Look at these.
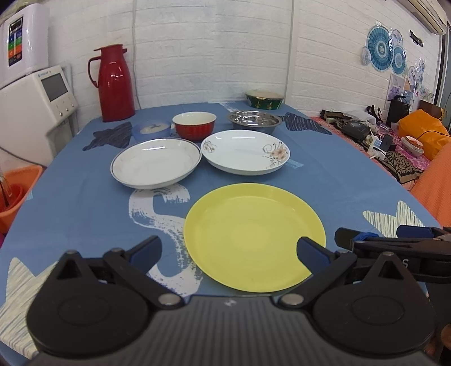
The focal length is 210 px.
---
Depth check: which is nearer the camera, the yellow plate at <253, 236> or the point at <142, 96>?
Going with the yellow plate at <253, 236>.
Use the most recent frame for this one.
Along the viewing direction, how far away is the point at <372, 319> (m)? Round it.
Maybe 0.04 m.
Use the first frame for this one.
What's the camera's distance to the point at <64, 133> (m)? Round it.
Estimated at 0.64 m.
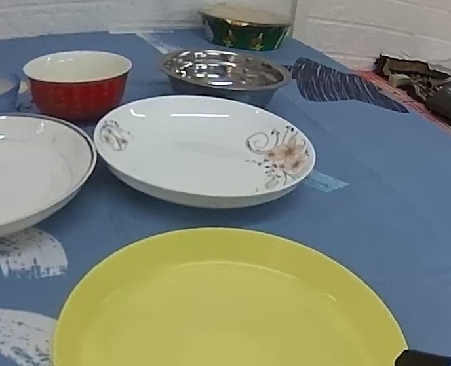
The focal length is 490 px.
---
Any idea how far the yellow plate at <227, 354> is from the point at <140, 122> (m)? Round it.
About 0.26 m.
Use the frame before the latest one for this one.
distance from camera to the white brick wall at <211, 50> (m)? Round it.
I'd say 0.73 m.
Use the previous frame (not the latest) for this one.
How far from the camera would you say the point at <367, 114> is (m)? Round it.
0.97 m from the camera.
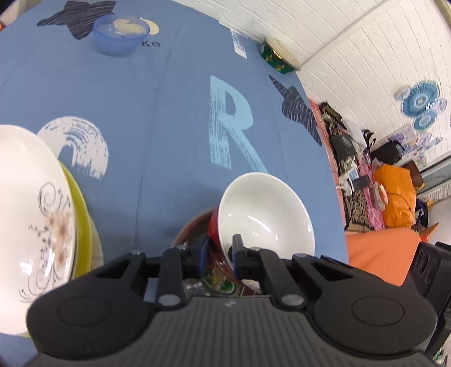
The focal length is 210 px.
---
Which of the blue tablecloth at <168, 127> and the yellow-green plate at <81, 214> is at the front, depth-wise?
The yellow-green plate, by the look of it.
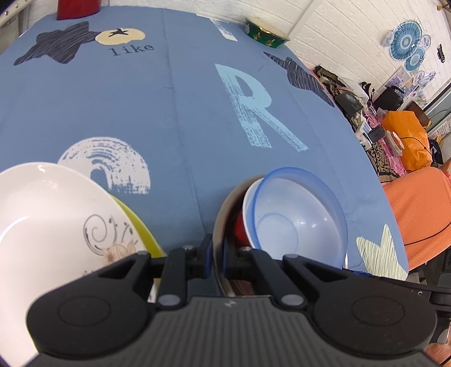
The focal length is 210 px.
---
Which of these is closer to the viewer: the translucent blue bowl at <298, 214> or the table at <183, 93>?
It looks like the translucent blue bowl is nearer.
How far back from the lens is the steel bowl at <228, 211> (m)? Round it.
Around 0.16 m.
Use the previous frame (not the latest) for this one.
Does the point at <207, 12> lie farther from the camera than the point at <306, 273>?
Yes
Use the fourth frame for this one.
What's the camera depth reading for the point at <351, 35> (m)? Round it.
The camera is 0.67 m from the point at <351, 35>.
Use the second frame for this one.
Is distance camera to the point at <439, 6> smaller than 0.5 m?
No
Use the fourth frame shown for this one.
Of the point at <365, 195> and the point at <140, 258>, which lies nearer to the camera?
The point at <140, 258> is nearer.
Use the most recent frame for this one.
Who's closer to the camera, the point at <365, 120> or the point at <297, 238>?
The point at <297, 238>.
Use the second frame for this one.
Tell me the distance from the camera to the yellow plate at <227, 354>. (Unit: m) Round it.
The camera is 0.25 m from the yellow plate at <227, 354>.
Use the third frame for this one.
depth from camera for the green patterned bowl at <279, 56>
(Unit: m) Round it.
Maybe 0.54 m.
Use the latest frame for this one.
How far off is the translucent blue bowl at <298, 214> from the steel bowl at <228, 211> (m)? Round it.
About 0.07 m apart.
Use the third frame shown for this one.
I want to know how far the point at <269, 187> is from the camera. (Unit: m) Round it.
About 0.20 m from the camera.
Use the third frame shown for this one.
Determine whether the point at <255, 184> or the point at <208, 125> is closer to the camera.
Looks like the point at <255, 184>.
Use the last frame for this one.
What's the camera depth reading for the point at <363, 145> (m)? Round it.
It's about 0.66 m away.
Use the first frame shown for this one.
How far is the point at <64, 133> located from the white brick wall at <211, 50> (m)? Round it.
~0.70 m
